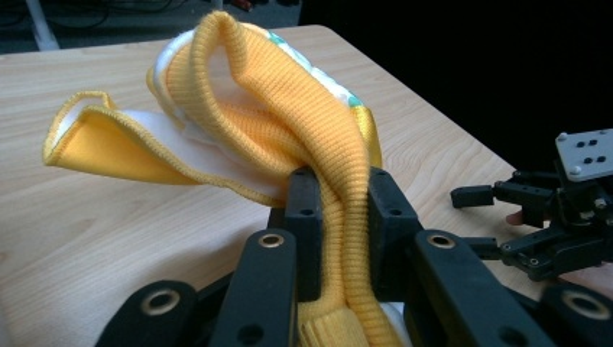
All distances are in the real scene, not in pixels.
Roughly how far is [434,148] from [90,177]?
0.381 m

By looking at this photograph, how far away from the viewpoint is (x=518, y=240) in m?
0.265

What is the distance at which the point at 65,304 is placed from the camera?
194 millimetres

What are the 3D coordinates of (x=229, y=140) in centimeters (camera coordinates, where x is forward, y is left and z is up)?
(9.8, 2.4, 1.0)

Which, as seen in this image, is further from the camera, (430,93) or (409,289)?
(430,93)

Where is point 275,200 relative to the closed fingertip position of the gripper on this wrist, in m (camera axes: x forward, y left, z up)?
(0.010, 0.022, -0.003)

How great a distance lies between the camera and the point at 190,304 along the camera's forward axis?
0.057 metres

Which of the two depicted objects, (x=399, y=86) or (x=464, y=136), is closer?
(x=464, y=136)

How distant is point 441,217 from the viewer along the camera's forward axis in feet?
1.082

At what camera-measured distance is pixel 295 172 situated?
100 millimetres

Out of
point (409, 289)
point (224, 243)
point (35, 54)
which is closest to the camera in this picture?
point (409, 289)

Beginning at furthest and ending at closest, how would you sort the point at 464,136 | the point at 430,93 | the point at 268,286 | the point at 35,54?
1. the point at 430,93
2. the point at 464,136
3. the point at 35,54
4. the point at 268,286

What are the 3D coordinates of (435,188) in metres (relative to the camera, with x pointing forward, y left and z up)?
(0.358, -0.148, -0.017)

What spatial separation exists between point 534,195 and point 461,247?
28.2 centimetres

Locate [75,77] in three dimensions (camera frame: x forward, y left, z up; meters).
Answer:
(0.325, 0.241, 0.101)

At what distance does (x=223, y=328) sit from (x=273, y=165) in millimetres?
63

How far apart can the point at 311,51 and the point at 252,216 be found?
33.1cm

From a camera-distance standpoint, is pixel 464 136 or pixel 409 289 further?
pixel 464 136

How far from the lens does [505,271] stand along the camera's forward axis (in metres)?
0.303

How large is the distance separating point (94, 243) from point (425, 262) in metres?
0.238

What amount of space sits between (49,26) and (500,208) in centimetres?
186.7

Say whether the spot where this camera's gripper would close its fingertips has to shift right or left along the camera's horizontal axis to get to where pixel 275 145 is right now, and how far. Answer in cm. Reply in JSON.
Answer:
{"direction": "left", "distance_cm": 2.0}

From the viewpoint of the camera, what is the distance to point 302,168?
0.104 m

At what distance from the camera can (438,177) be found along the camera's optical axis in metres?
0.374

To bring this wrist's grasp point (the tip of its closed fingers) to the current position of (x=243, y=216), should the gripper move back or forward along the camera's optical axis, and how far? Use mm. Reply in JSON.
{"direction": "forward", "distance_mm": 155}

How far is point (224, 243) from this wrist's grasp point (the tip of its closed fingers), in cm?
16.1

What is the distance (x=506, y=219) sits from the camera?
0.333 metres
